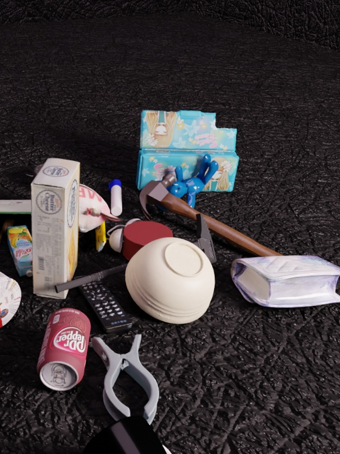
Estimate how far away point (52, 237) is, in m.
0.921
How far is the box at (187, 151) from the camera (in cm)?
131.0
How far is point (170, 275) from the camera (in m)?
0.896
